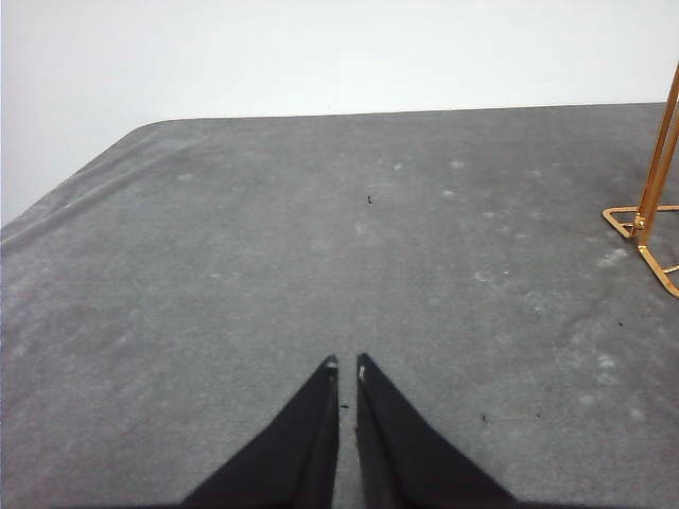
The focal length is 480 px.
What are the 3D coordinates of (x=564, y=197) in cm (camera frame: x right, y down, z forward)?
(20.1, -5.3, 44.8)

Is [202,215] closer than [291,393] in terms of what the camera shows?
No

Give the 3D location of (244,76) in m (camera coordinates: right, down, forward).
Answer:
(-0.146, -0.254, 0.686)

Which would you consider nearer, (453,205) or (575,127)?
(453,205)

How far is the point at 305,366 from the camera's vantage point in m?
0.288

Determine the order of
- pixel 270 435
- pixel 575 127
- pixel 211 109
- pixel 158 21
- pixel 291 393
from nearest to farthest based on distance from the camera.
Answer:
pixel 270 435, pixel 291 393, pixel 575 127, pixel 158 21, pixel 211 109

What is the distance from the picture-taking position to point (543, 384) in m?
0.267

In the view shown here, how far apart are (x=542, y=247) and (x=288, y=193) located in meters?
0.247

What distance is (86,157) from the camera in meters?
0.763

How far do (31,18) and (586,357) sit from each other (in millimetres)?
785

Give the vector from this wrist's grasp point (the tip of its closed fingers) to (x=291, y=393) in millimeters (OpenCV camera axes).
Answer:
(-33, 48, 148)

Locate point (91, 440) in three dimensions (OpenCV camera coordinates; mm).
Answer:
(-134, 97, 253)

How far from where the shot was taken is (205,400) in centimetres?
27.1

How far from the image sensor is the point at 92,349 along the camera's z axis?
31.2cm

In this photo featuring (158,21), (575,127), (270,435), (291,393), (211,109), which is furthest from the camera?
(211,109)

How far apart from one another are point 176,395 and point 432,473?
235 mm

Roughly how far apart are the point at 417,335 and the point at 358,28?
0.492 metres

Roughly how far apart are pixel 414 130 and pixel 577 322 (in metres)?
0.382

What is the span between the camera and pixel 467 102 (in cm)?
68.7

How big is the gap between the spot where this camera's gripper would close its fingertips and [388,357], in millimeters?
172

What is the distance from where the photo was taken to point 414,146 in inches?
22.82

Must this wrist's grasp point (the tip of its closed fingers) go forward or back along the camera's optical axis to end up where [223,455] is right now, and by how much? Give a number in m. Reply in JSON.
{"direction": "forward", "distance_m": 0.118}

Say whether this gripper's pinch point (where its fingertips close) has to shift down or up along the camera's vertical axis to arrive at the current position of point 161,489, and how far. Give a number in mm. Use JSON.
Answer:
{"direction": "down", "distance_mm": 81}

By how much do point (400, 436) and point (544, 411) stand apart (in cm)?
19.9

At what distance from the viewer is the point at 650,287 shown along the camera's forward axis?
331mm

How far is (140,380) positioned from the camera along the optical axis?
0.287 metres
